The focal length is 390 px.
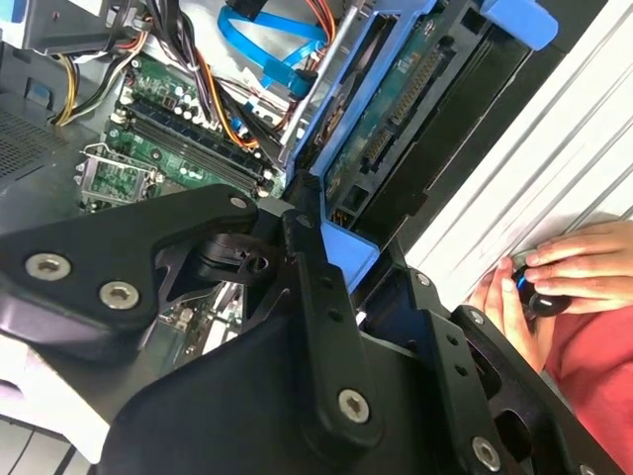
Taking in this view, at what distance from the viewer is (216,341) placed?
47.1cm

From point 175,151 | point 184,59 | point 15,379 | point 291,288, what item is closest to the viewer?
point 15,379

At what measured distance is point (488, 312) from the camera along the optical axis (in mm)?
450

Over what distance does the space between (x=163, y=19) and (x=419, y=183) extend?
0.750 ft

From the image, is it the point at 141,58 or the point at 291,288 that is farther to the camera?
the point at 141,58

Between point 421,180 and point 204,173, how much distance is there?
0.313 metres

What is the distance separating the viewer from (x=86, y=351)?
0.062m

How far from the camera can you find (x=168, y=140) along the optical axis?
377 mm

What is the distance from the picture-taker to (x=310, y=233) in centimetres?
11.0

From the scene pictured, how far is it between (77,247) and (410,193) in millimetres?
96

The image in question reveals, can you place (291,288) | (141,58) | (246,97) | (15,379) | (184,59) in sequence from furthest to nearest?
(141,58) > (246,97) > (184,59) > (291,288) > (15,379)

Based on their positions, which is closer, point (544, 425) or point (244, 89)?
point (544, 425)

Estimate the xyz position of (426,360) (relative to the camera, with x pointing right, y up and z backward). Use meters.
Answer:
(0.025, -0.028, -0.088)

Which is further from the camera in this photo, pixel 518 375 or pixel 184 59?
pixel 184 59

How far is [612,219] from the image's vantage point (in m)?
0.434

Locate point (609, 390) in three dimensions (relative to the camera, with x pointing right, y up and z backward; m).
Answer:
(0.438, -0.230, -0.576)

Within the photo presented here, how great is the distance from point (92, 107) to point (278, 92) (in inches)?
7.24

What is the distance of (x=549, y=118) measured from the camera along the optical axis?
381 millimetres

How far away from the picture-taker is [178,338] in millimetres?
437

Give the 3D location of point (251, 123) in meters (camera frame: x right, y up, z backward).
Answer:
(-0.051, 0.091, -0.318)

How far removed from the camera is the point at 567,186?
0.415 metres

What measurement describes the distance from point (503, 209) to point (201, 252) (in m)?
0.407
